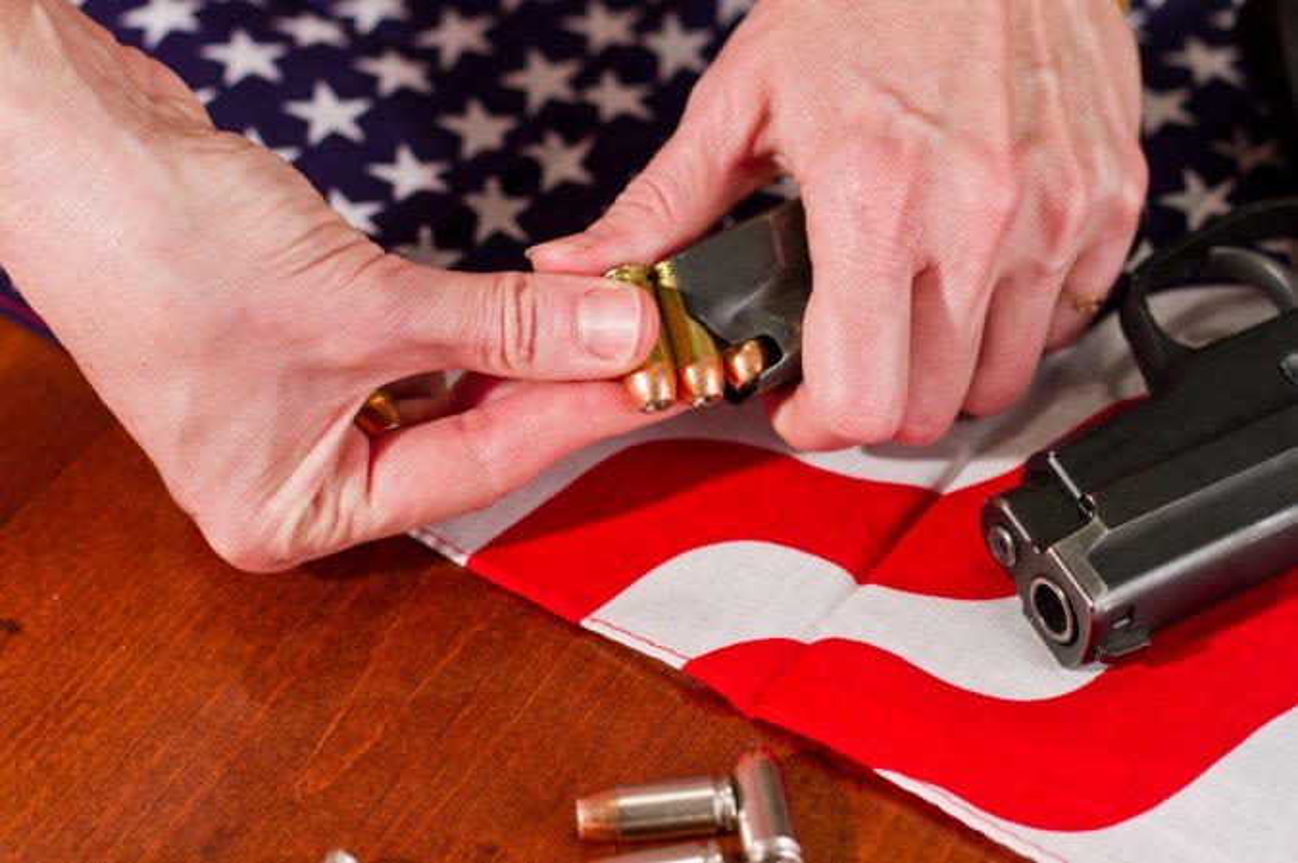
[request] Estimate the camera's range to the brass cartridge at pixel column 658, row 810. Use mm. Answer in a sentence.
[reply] The brass cartridge at pixel column 658, row 810 sits 356 mm from the camera.
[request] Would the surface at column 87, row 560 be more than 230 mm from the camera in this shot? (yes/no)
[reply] yes
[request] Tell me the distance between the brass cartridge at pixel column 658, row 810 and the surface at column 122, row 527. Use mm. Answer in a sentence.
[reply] The segment joining the brass cartridge at pixel column 658, row 810 and the surface at column 122, row 527 has a length of 135 mm.
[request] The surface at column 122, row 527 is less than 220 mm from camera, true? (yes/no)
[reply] no
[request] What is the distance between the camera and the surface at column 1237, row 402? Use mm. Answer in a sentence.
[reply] Relative to the camera, the surface at column 1237, row 402 sits at a depth of 389 mm.
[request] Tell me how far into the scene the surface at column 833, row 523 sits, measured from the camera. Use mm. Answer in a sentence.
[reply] The estimated depth of the surface at column 833, row 523 from the camera is 410 mm.
